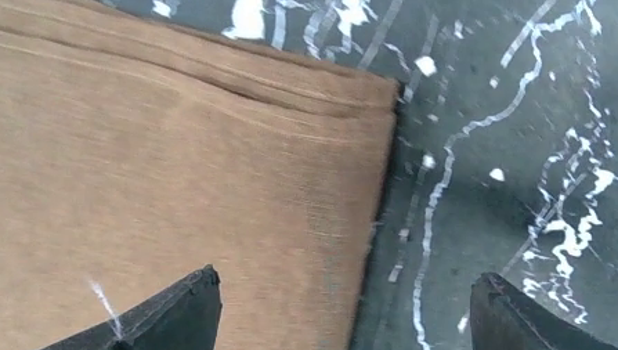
pixel (x=26, y=270) vs pixel (x=67, y=345) nearer: Pixel (x=67, y=345)
camera-to-pixel (x=423, y=204) distance: 23 cm
which nearer pixel (x=303, y=31) or pixel (x=176, y=275): Pixel (x=303, y=31)
camera-to-pixel (x=299, y=150) distance: 25 cm
dist pixel (x=423, y=204) to pixel (x=67, y=345): 16 cm
